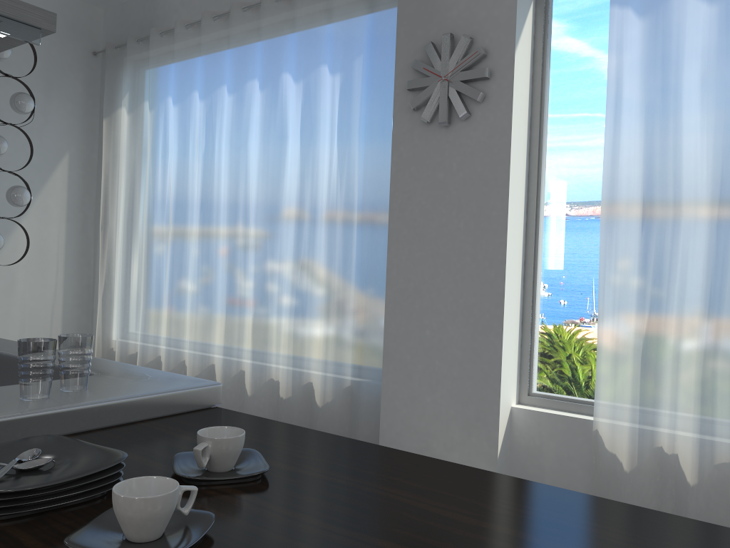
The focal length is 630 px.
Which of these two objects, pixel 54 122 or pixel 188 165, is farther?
pixel 54 122

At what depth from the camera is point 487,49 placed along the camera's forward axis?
3.39 metres

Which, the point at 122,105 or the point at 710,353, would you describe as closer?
the point at 710,353

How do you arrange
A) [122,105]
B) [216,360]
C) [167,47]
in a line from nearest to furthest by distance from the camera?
[216,360], [167,47], [122,105]

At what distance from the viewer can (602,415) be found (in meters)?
3.10

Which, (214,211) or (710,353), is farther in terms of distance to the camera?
(214,211)

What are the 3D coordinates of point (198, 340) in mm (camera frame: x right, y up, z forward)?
(-1266, -501, 4807)

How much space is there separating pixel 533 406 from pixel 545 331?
413 millimetres

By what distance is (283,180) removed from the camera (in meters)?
4.39

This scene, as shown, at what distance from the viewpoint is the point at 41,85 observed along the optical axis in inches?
212

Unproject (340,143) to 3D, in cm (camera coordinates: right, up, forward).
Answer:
(-16, 83, 402)

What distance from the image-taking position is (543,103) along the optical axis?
347 cm

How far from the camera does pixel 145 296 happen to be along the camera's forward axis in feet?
17.0

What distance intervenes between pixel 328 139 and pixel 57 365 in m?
2.68

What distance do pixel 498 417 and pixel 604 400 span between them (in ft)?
1.76

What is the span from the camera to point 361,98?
4.02 meters

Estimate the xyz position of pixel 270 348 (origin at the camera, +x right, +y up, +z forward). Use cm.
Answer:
(-66, -52, 441)

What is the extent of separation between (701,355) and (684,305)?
0.79ft

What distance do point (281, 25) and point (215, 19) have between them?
0.79m

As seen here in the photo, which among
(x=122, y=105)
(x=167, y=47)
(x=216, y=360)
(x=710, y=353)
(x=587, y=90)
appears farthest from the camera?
(x=122, y=105)

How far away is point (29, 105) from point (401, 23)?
2806 mm

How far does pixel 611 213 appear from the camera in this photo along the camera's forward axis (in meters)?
3.09

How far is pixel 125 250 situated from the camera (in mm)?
5364
